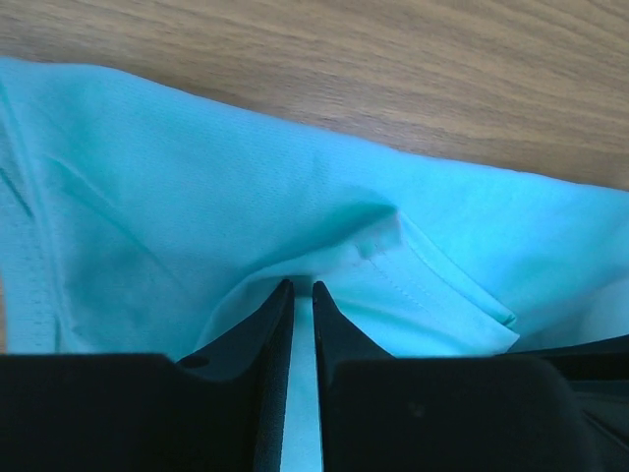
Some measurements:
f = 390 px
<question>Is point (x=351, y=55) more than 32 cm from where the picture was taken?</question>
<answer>nope</answer>
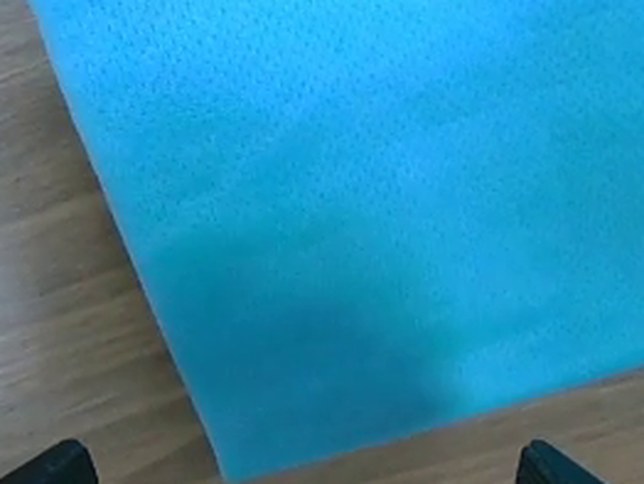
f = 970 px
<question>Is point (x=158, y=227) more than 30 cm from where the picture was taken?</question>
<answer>nope</answer>
